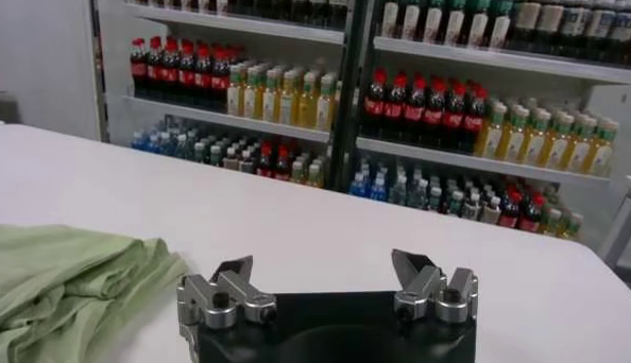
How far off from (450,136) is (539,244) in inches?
30.99

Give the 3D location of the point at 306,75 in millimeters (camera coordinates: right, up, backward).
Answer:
(-35, 403, -1348)

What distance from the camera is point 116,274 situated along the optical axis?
0.356 m

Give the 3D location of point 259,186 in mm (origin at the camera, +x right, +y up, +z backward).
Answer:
(-101, -9, -637)

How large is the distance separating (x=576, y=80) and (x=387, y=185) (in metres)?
0.883

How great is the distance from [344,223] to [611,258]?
106.9cm

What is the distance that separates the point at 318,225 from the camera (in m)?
0.537

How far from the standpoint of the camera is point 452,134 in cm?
129.7

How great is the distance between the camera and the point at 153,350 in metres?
0.307

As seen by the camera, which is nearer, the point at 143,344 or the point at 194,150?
the point at 143,344

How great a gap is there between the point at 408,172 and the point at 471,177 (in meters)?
0.274

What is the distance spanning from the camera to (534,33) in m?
1.163

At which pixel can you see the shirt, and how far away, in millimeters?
[46,283], 317 millimeters

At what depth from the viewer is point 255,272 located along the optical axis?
419 mm

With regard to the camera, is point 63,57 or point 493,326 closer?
point 493,326

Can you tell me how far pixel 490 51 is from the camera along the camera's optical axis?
118.4cm

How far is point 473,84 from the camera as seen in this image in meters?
1.371

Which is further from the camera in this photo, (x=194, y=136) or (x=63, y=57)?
(x=63, y=57)
